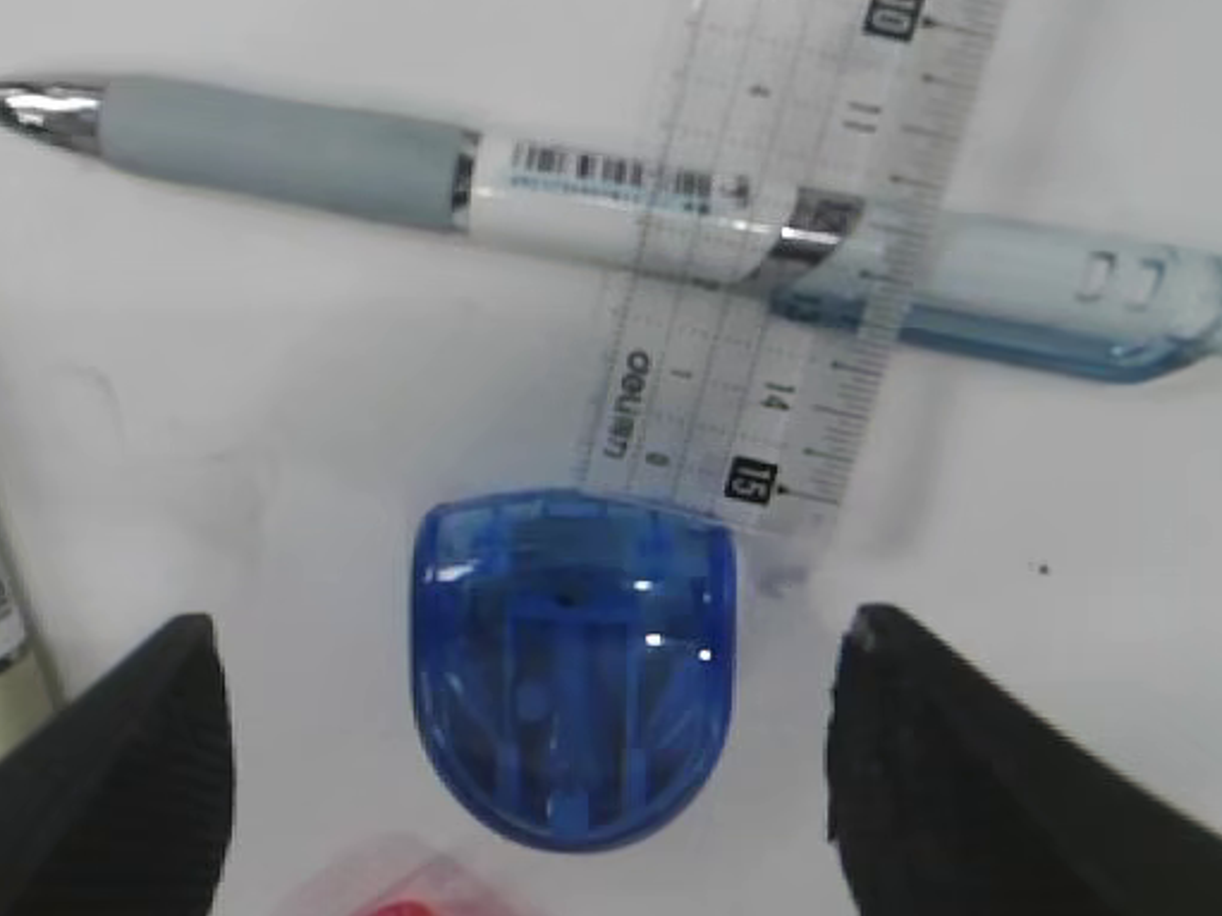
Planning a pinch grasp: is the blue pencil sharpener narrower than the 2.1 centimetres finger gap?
no
